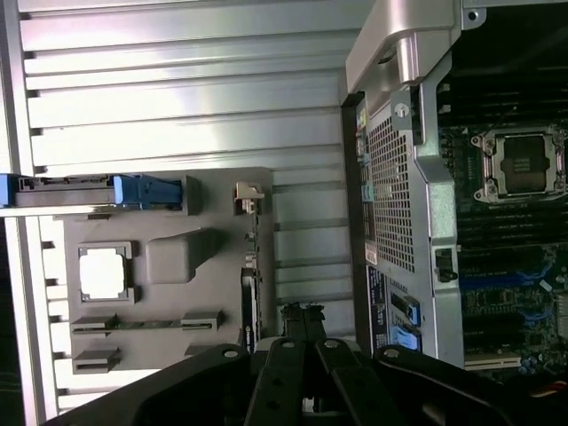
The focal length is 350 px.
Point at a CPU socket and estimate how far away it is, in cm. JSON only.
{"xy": [521, 159], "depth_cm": 35.0}
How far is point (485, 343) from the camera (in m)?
0.357
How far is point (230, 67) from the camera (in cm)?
36.4
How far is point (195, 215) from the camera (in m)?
0.352
